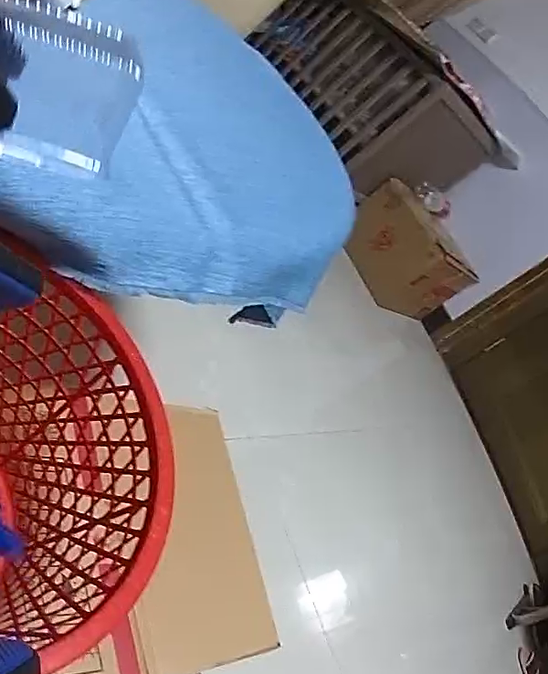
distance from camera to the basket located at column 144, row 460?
0.28 metres

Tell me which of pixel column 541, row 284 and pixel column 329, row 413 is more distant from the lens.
pixel column 541, row 284

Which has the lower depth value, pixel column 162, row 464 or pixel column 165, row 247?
pixel column 162, row 464

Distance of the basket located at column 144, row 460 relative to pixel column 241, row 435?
0.98 metres

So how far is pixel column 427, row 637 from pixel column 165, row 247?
1.41 metres

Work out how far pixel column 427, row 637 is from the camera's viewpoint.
1.33 metres

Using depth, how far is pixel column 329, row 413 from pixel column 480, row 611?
0.87 metres

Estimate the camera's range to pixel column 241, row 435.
1.25 metres

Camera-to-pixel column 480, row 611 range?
1.63 metres

